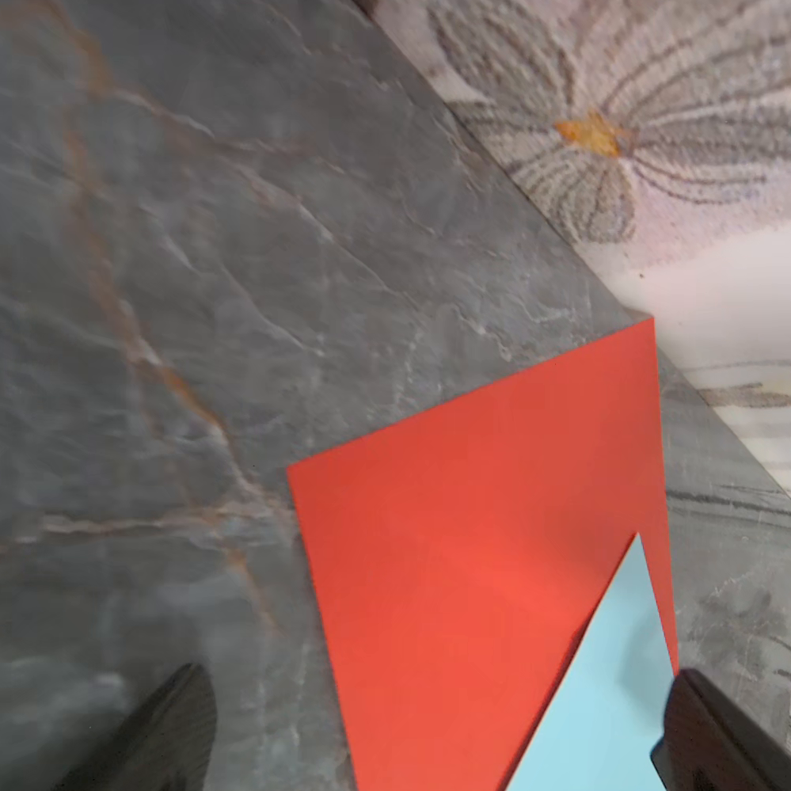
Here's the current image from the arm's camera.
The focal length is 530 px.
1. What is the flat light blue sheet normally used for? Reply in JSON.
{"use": "crafts, writing or drawing"}
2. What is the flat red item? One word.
Paper
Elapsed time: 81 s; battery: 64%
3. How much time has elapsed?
81 seconds
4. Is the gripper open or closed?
It's open
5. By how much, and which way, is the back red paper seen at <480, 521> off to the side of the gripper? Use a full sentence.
For the fingers to line up with the back red paper seen at <480, 521>, the hand should shift 1.4 centimetres right.
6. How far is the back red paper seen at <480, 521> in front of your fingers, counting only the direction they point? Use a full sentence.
Looking down the gripper's axis, the fingertips are behind the back red paper seen at <480, 521> by 5.7 centimetres.
